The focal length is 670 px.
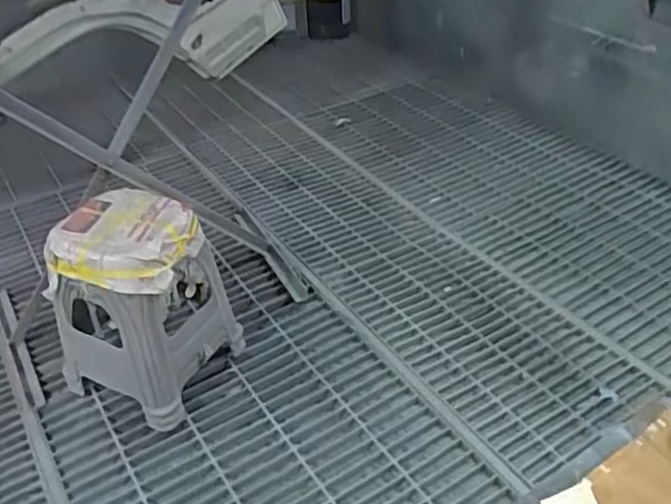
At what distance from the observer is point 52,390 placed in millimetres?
1911

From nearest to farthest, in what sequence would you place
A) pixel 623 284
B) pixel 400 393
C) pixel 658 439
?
pixel 658 439
pixel 400 393
pixel 623 284

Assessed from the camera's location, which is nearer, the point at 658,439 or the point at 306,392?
the point at 658,439

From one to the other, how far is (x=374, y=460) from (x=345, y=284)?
71.2 cm

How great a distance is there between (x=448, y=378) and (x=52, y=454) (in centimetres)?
108.2

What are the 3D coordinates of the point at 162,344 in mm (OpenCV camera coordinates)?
(-425, 227, 1634)

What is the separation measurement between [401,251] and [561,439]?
35.20 inches

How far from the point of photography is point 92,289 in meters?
1.590

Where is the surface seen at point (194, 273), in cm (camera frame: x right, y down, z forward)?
(-36.1, 5.5, 170.6)

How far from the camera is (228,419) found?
1815 millimetres

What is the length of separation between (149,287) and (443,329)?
3.029ft

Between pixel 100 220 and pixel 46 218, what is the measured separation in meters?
1.072

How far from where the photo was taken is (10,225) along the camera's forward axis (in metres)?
2.581

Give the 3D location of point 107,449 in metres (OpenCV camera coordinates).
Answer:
(-0.595, 0.516, 1.739)

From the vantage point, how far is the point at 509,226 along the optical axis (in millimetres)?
2468

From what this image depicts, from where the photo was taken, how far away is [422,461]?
169.1cm

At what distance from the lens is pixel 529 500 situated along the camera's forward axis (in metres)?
0.877

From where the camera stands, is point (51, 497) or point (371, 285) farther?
point (371, 285)

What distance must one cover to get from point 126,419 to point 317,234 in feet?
3.239

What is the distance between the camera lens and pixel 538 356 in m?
1.939

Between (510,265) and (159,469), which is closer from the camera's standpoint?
(159,469)

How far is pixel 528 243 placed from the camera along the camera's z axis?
2.388 meters

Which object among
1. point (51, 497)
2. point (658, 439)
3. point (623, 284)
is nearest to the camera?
point (658, 439)
